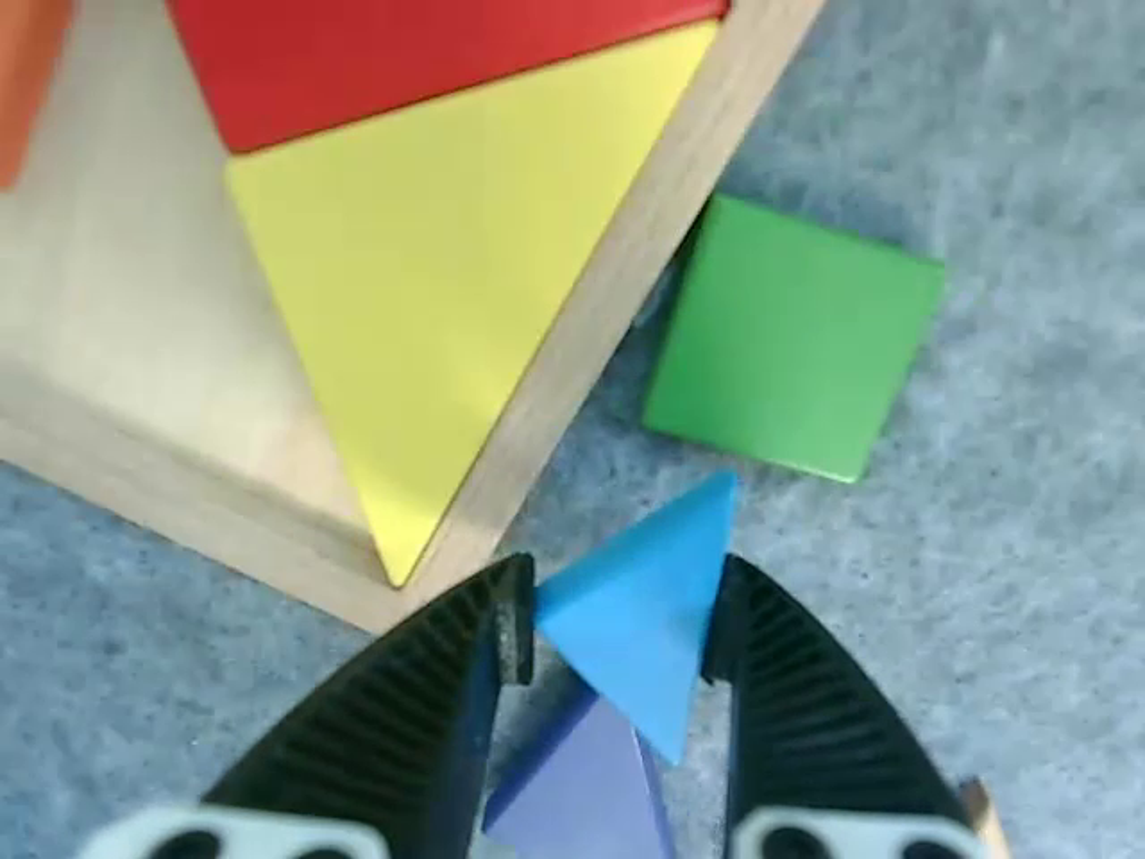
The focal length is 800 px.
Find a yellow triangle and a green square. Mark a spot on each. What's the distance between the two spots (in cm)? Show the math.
Yellow triangle: at (432, 269), depth: about 11.5 cm
Green square: at (791, 339), depth: about 11.8 cm
Gap in the image plane: about 5.3 cm
Depth gap = 11.8 - 11.5 = 0.3 cm
Distance = sqrt(gap in the image plane^2 + depth gap^2) = sqrt(5.3^2 + 0.3^2) = 5.3 cm
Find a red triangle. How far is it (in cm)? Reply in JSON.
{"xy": [414, 54], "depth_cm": 10.4}
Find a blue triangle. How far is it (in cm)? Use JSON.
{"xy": [644, 600], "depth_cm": 11.0}
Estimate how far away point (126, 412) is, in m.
0.13
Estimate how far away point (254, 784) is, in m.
0.08
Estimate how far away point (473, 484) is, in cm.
12.7
